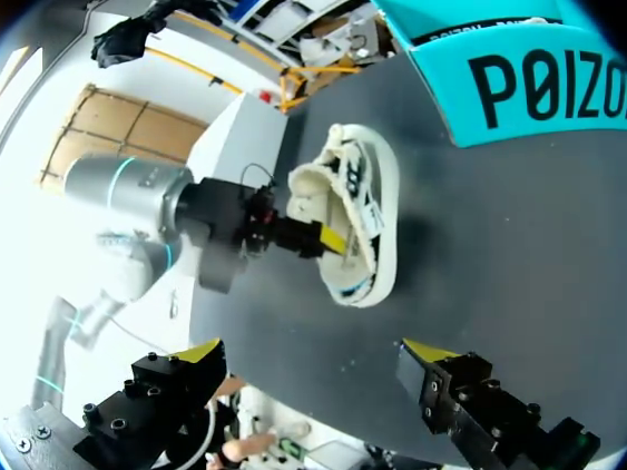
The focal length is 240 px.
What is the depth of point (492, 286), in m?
0.19
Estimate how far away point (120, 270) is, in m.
0.21
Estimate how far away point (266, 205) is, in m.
0.22
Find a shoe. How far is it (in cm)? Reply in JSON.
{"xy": [346, 192], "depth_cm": 22.0}
